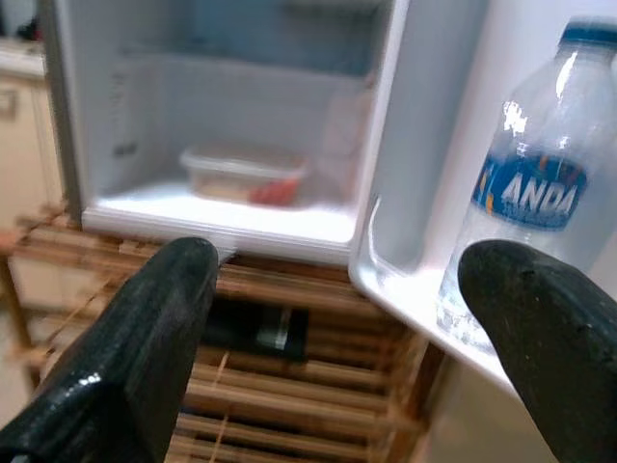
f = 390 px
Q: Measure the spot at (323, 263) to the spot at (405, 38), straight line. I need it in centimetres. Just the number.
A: 31.3
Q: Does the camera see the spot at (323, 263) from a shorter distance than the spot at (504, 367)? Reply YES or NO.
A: NO
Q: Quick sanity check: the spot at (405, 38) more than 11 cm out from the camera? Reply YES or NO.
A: YES
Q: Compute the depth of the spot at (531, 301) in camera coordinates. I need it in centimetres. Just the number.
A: 7.4
